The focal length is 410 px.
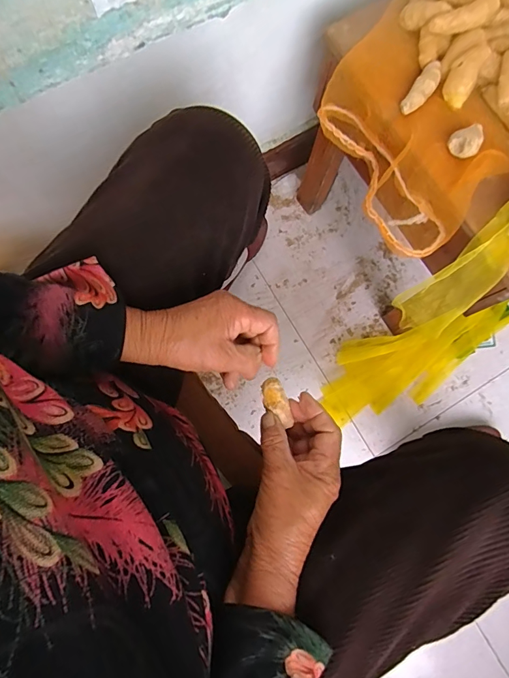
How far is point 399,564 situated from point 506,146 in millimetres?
454

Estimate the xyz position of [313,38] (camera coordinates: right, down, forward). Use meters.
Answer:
(0.088, -0.449, 0.594)

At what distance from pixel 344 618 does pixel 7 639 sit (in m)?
0.255

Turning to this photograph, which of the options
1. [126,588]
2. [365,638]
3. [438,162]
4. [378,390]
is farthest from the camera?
[378,390]

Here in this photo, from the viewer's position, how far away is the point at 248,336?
368 millimetres

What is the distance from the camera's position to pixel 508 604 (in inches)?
31.22

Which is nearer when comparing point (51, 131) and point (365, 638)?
point (365, 638)

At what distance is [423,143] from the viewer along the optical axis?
466 millimetres

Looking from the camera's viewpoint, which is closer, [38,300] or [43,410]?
[43,410]

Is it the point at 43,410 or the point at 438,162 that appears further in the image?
the point at 438,162

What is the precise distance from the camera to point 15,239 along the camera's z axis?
59.7 cm

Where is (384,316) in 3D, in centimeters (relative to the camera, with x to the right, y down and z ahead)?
(26.5, -4.8, 83.1)

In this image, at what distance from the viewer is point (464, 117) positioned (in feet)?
1.556

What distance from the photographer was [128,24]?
426 mm

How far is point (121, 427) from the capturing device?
0.943 feet

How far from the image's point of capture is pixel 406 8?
0.482 m

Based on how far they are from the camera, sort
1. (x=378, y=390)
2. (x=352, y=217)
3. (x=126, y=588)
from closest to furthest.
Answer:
1. (x=126, y=588)
2. (x=378, y=390)
3. (x=352, y=217)

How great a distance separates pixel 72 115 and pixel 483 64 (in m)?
0.488

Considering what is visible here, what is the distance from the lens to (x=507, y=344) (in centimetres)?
85.3

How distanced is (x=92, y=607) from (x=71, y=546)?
2.5 centimetres

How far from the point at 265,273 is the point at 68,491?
69.2 centimetres

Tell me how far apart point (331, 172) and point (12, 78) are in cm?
50.6

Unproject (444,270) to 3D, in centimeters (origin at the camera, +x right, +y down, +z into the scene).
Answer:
(22.2, -8.1, 47.8)
